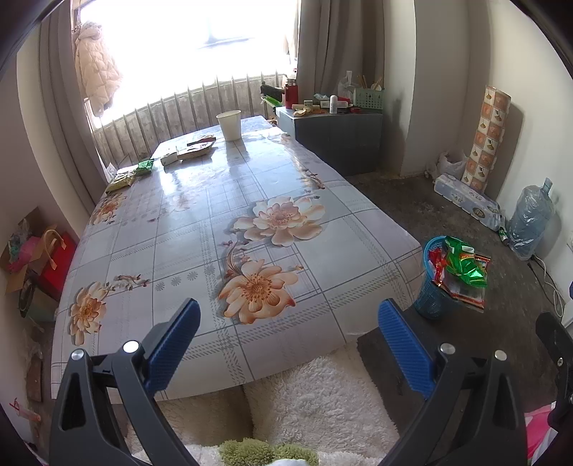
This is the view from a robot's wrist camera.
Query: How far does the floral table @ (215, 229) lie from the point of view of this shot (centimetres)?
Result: Roughly 31.0 centimetres.
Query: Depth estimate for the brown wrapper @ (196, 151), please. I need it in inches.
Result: Roughly 20.6 inches.
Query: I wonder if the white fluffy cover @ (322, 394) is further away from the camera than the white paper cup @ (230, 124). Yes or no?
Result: No.
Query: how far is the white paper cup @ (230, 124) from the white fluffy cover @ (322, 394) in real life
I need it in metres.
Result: Roughly 0.645 metres.
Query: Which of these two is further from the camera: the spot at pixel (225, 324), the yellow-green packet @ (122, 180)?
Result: The yellow-green packet @ (122, 180).
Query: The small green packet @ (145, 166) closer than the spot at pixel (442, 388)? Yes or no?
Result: No.
